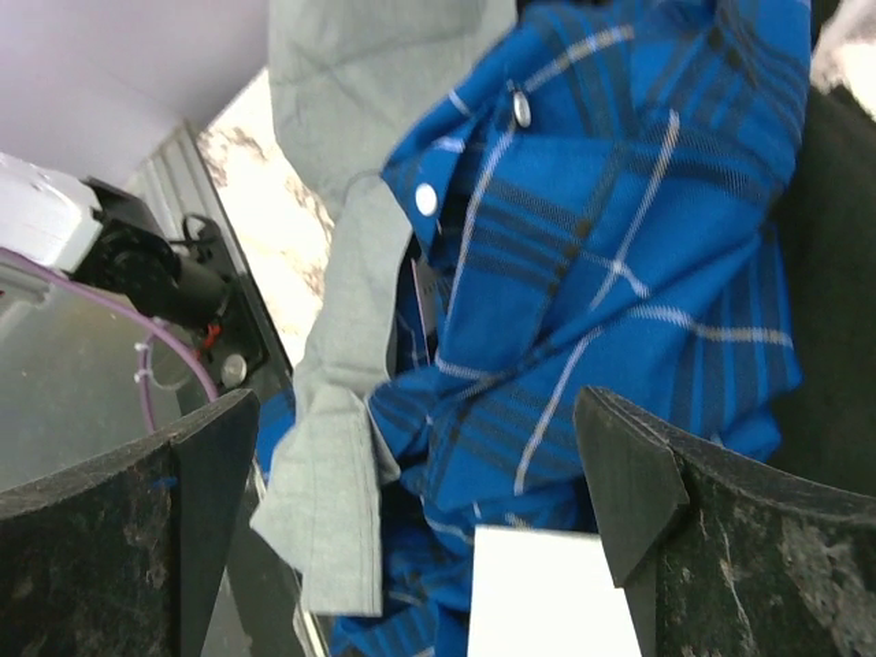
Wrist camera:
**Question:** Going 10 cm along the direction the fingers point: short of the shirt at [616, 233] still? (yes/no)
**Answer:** No

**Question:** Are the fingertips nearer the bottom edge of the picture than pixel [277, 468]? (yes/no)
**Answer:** No

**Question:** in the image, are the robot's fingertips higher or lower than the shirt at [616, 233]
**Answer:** Lower

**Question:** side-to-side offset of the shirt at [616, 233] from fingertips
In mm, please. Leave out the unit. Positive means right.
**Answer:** 74

